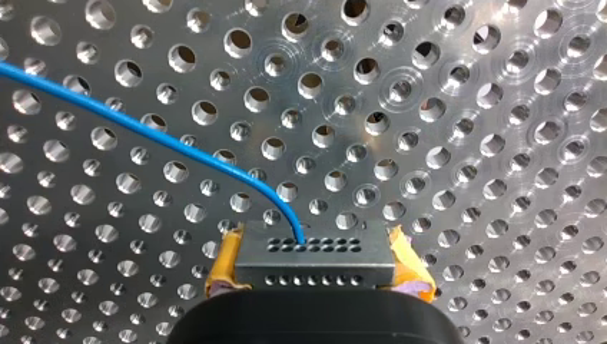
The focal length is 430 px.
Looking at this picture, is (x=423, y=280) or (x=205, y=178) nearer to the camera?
(x=423, y=280)

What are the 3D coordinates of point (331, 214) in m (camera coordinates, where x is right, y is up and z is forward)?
(0.011, -0.013, 0.180)

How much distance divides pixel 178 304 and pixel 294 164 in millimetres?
94

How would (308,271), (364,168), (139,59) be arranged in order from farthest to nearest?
(364,168) > (139,59) > (308,271)

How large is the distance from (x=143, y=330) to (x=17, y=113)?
0.381 feet

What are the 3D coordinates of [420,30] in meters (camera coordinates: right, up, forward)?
(0.038, 0.051, 0.143)

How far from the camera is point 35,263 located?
193 millimetres

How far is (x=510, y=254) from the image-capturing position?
0.626 feet

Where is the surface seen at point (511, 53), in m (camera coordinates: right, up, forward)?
(0.070, 0.044, 0.147)

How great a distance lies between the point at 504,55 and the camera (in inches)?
5.80

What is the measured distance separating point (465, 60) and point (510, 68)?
1.6 centimetres

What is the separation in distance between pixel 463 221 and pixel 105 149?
0.481ft

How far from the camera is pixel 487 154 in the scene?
0.17 metres

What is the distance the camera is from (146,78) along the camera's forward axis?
151 millimetres

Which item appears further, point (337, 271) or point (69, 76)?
point (69, 76)

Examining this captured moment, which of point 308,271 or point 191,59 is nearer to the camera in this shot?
point 308,271

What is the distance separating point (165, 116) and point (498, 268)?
157 millimetres

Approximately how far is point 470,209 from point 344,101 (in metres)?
0.07

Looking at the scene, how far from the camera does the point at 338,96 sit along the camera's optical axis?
154 mm

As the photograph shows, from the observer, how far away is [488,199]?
17.6 centimetres

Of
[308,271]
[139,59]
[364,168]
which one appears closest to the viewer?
[308,271]

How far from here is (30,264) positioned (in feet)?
0.64

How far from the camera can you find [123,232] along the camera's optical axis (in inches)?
7.28
